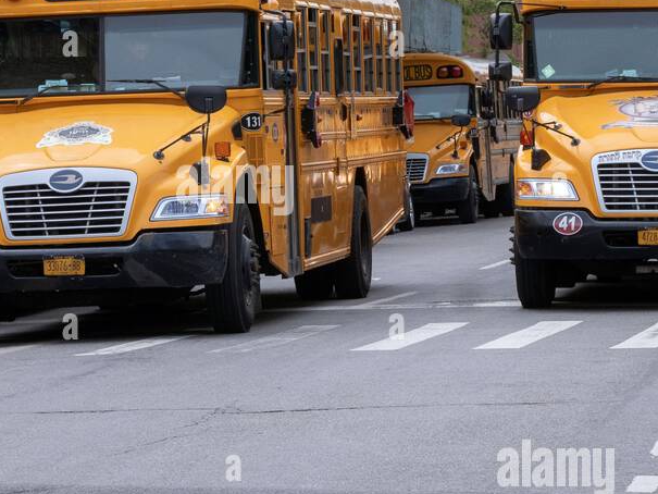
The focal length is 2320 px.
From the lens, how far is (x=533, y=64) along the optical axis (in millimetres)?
21007

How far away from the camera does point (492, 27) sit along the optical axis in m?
20.5

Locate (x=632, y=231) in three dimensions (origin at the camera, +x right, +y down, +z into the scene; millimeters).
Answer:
(2529, -132, 19446)

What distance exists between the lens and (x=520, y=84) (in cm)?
2092

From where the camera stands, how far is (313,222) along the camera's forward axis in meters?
20.3

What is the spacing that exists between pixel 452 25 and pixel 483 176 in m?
22.3

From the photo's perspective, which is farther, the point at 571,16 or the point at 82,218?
the point at 571,16

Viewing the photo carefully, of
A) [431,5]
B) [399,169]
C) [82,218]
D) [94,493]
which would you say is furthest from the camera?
[431,5]

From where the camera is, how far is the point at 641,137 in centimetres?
1960

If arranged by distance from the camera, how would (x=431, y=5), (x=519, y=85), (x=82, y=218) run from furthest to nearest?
(x=431, y=5) → (x=519, y=85) → (x=82, y=218)

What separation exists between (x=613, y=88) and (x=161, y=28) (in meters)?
4.34

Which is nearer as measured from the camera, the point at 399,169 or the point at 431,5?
the point at 399,169

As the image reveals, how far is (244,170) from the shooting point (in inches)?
719

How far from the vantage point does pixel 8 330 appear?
2068 centimetres

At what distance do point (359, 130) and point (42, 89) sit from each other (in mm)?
4941

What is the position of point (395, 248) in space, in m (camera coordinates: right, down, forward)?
(0.96, 0.02, 33.60)

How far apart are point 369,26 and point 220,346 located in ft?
24.6

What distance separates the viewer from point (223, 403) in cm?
1340

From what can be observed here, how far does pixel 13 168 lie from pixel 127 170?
93 centimetres

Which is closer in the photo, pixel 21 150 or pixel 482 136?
pixel 21 150

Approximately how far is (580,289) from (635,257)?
355 cm

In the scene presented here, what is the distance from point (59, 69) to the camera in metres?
18.8

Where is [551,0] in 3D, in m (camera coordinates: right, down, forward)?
(2.02, -2.23, 21.09)
